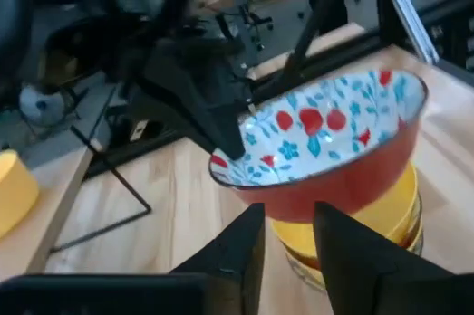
Which way should a virtual pan shift the view, left or right, so that the floral bowl @ <330, 136> drifts toward the edge? Answer: left
Which side edge of the image, left or right, would the floral bowl @ <330, 136> reach if pushed sideways along the longest route out? Answer: left
